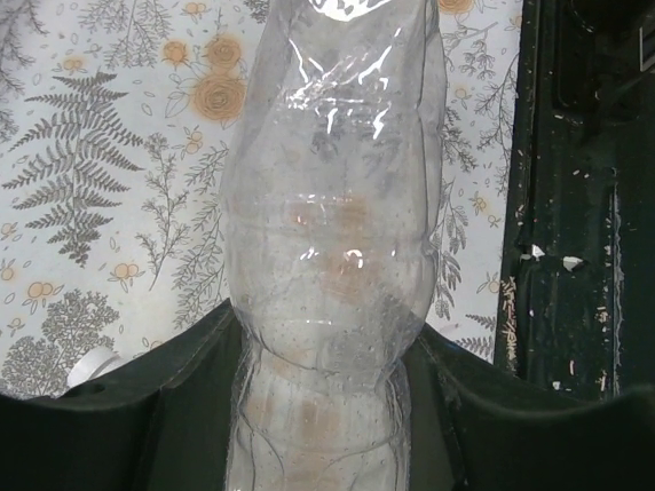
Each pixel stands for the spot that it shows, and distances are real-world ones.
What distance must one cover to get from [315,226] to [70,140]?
298 mm

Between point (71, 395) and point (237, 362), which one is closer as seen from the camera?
point (71, 395)

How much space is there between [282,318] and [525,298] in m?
0.268

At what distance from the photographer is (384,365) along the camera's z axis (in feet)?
0.402

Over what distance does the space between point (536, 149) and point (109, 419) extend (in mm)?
381

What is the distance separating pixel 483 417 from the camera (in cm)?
5.6

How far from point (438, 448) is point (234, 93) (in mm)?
335

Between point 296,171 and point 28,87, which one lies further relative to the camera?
point 28,87

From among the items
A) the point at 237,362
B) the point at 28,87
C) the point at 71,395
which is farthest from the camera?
the point at 28,87

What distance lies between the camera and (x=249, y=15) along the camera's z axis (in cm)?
37.5

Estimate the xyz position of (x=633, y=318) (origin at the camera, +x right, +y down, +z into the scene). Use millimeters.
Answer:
(224, 54, 327)

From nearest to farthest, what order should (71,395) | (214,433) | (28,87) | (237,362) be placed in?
(71,395) → (214,433) → (237,362) → (28,87)

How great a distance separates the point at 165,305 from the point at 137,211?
73mm

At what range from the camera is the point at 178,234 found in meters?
0.323

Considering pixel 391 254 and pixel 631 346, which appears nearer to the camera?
pixel 391 254

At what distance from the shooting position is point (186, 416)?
79 mm

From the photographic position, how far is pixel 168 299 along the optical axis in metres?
0.311

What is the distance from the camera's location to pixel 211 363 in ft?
0.312

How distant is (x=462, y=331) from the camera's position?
0.317m

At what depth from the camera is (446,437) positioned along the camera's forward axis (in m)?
0.067

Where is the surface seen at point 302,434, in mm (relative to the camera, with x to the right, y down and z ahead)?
(-7, 52, 122)

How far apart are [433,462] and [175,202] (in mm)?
294

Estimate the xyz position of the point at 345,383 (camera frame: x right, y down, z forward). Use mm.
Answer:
(5, 38, 122)
